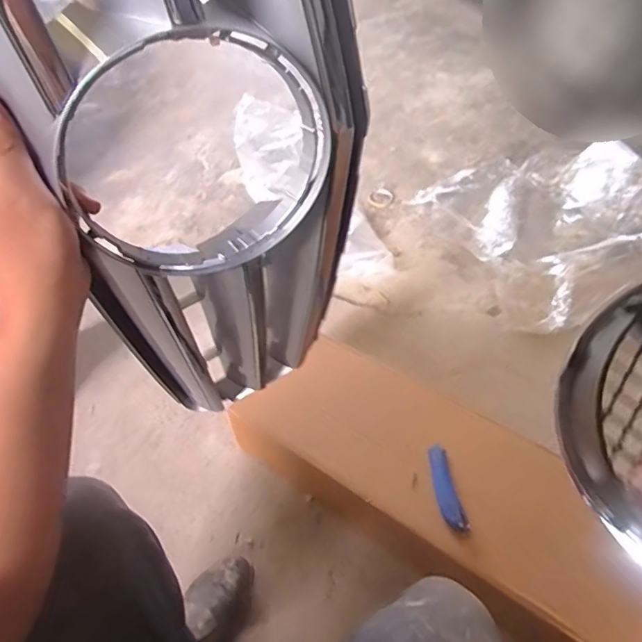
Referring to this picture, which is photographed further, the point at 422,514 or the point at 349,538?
the point at 349,538

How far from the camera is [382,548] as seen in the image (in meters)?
0.961

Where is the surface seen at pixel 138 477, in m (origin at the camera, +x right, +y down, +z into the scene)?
(-0.404, 0.347, 1.124)

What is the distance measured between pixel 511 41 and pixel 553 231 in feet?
3.324

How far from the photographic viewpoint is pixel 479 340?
4.188 feet

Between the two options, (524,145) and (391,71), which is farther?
(391,71)

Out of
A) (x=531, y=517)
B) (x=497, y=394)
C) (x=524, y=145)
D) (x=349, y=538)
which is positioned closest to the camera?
(x=531, y=517)

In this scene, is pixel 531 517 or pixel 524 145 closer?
pixel 531 517

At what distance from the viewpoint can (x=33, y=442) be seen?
1.170 feet

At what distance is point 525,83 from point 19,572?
7.836 feet

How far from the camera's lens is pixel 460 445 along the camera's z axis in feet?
3.019

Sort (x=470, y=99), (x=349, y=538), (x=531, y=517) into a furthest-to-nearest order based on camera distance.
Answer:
(x=470, y=99), (x=349, y=538), (x=531, y=517)

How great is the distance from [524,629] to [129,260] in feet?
2.943

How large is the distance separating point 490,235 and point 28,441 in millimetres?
1376

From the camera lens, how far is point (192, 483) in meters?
1.089

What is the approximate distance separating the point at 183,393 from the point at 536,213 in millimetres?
1382

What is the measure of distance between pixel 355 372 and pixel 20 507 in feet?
2.476

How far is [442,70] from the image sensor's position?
237.9 cm

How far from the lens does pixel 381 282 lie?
57.96 inches

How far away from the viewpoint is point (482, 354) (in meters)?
1.250

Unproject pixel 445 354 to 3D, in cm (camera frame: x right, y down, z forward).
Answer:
(31.2, 8.4, 127.0)

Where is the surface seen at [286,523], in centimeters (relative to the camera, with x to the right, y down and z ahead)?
(-6.8, 40.3, 101.1)

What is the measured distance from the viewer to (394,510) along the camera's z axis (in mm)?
848
